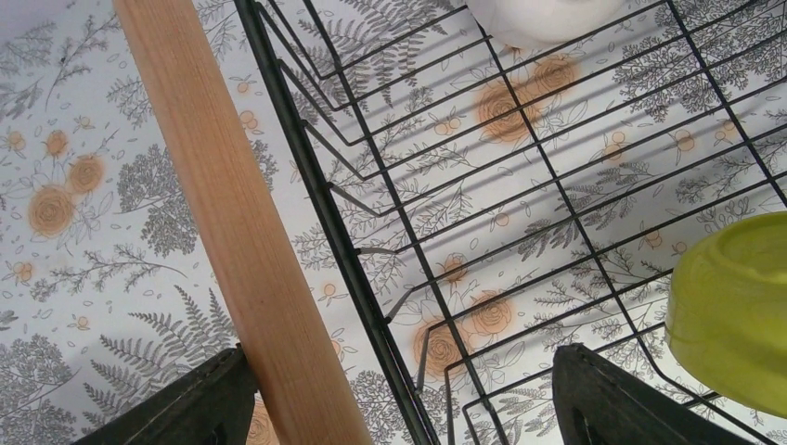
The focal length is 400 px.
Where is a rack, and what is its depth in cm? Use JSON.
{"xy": [444, 158], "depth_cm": 28.8}
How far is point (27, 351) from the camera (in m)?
0.311
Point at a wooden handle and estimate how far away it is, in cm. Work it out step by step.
Pixel: (293, 361)
Endpoints: (201, 238), (275, 208)
Apparent span = √((275 - 201)² + (238 - 208)²) = 80 px
Real span ≈ 1.7 cm
Depth = focal length · real span / apparent span = 400 · 1.7 / 80 = 8.5 cm
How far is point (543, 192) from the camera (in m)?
0.278
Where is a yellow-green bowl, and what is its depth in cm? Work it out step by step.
Pixel: (728, 291)
Endpoints: (726, 227), (726, 396)
Apparent span = 396 - 227 = 169 px
Real span ≈ 7.8 cm
Depth = focal length · real span / apparent span = 400 · 7.8 / 169 = 18.5 cm
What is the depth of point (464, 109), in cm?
28.9
